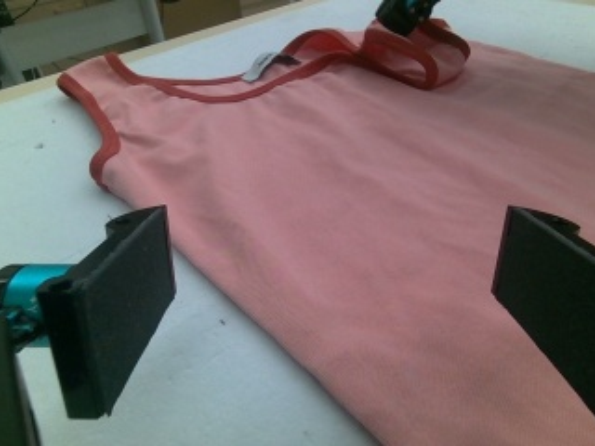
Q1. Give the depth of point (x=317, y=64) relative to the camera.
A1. The depth is 12.2 inches.

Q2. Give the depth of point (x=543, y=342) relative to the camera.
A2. The depth is 3.4 inches.

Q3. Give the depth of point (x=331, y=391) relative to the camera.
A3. The depth is 4.9 inches.

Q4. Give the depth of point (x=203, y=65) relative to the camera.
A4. The depth is 13.4 inches.

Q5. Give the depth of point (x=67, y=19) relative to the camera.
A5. The depth is 58.9 inches.

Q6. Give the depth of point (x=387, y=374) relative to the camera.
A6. The depth is 5.1 inches.

